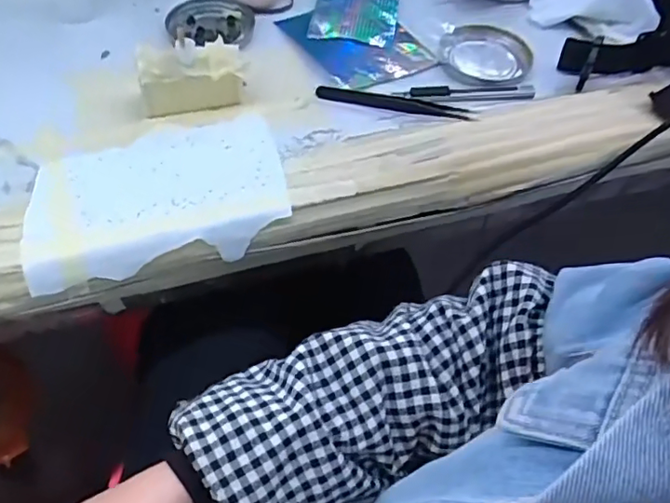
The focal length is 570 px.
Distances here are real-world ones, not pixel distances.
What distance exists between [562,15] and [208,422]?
0.501m

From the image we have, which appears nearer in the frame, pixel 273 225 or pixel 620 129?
pixel 273 225

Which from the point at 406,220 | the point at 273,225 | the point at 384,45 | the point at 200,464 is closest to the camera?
the point at 200,464

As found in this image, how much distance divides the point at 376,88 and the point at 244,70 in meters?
0.109

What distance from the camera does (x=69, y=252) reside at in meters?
0.365

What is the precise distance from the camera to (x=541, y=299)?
349 mm

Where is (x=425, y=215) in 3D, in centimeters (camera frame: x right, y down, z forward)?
(6.9, -2.6, 45.2)

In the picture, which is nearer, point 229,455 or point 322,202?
point 229,455

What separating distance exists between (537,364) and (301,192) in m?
0.196

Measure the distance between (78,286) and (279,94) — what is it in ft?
0.747

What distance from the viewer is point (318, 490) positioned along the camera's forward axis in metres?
0.305

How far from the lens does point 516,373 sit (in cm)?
33.6

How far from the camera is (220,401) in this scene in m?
0.319

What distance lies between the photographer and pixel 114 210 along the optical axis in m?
0.389

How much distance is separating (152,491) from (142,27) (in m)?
0.420

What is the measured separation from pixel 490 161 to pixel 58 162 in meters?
0.328

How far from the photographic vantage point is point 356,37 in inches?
21.35

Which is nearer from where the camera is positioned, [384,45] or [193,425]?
[193,425]

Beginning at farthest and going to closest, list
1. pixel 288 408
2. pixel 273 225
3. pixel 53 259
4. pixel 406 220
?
pixel 406 220, pixel 273 225, pixel 53 259, pixel 288 408

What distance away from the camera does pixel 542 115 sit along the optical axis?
480mm

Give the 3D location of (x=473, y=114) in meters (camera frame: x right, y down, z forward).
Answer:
(0.110, -0.109, 0.485)

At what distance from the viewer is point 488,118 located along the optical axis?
476 millimetres

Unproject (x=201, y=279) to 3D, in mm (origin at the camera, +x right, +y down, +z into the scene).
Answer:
(-101, 22, 421)
